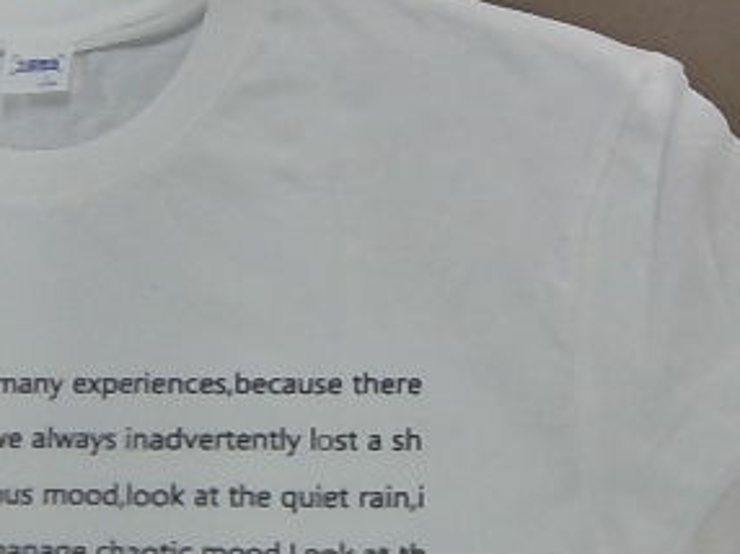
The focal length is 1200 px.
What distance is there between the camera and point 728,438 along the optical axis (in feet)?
1.554

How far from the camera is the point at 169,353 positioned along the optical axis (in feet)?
1.720

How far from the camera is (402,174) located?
510 millimetres

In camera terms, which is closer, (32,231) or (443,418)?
(443,418)

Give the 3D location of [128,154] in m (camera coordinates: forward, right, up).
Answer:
(0.536, -0.105, 0.054)

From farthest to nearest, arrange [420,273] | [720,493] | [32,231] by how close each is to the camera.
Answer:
[32,231], [420,273], [720,493]

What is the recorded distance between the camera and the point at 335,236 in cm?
51.3

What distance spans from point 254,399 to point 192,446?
1.26 inches

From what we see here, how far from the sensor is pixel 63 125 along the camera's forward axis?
0.543 m

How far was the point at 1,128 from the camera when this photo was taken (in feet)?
1.799

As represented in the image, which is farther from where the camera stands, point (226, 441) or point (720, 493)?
point (226, 441)

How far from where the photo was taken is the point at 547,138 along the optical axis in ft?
1.632

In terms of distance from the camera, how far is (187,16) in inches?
21.05

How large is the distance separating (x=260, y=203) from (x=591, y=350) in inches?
6.08

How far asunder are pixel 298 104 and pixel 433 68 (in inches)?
2.38

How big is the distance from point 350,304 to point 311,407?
45mm

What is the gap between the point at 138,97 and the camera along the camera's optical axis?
53.7 cm

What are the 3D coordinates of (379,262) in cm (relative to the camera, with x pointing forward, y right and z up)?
(50.8, 0.4, 0.6)

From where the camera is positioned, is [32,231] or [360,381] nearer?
[360,381]

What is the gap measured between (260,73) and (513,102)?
11.2 cm

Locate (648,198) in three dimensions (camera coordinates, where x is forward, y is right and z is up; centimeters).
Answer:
(48.7, 11.5, 3.2)

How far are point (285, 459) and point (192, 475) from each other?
0.040 m

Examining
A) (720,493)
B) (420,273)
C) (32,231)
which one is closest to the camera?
(720,493)
